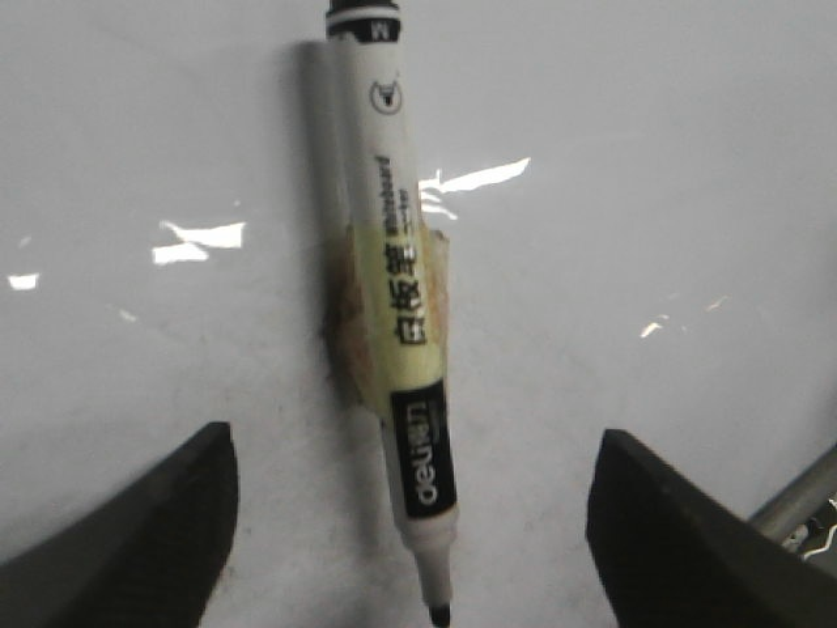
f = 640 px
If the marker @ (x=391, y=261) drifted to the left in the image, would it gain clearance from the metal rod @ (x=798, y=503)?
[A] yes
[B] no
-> A
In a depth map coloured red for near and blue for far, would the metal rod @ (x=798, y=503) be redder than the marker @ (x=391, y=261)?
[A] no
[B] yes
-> A
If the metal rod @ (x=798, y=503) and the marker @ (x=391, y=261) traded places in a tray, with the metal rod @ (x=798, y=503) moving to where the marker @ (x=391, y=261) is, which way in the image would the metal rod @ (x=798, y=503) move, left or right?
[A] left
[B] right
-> A
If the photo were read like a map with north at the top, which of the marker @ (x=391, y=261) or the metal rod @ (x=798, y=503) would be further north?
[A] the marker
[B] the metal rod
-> A
